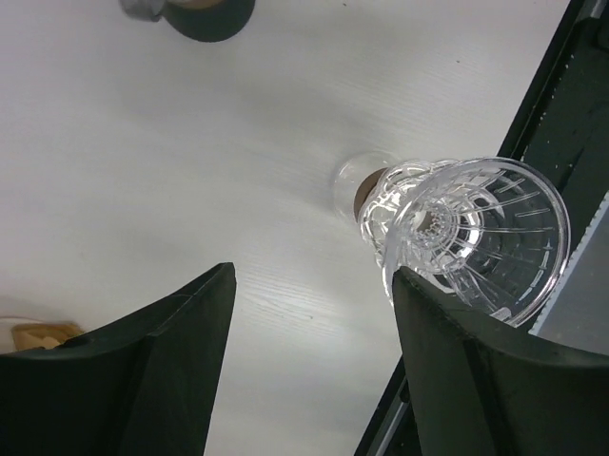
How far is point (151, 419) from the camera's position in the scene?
3.04 inches

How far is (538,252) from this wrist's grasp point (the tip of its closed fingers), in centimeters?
14.6

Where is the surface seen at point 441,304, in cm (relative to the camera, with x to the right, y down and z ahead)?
(3.6, 2.1, 10.1)

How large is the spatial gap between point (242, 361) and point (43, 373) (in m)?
0.420

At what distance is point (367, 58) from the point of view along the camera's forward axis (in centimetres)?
36.3

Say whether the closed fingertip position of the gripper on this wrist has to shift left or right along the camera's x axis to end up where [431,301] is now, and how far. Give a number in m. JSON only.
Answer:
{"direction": "right", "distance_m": 0.033}

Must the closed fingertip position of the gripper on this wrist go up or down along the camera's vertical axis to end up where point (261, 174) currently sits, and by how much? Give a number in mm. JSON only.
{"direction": "up", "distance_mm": 75}

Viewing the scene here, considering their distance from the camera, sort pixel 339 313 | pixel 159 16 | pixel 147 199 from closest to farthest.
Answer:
1. pixel 159 16
2. pixel 147 199
3. pixel 339 313

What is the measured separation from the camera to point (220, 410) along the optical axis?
45.7cm

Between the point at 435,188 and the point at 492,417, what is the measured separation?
14.7 cm

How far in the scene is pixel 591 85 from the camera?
388 mm

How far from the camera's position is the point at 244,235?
39.9 centimetres

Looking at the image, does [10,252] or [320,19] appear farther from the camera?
[10,252]

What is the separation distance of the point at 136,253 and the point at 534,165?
1.456 feet

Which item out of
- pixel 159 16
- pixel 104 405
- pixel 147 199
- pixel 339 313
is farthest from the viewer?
pixel 339 313

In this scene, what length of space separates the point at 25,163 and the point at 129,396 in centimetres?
39.0

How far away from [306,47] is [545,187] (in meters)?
0.256

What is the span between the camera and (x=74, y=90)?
0.344 meters

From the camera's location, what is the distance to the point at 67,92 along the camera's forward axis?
34.4 centimetres

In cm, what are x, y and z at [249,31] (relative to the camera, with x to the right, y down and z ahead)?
(-5.6, -18.5, 34.6)

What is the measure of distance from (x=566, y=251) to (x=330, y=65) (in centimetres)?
26.3

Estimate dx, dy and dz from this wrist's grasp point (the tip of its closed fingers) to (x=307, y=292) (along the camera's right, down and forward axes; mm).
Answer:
(-3, 53, 276)

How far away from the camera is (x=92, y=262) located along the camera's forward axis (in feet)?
1.281

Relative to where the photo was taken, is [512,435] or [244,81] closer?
[512,435]

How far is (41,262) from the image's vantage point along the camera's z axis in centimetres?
38.5

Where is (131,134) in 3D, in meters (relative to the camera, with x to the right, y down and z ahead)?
(-0.173, -0.092, 0.360)
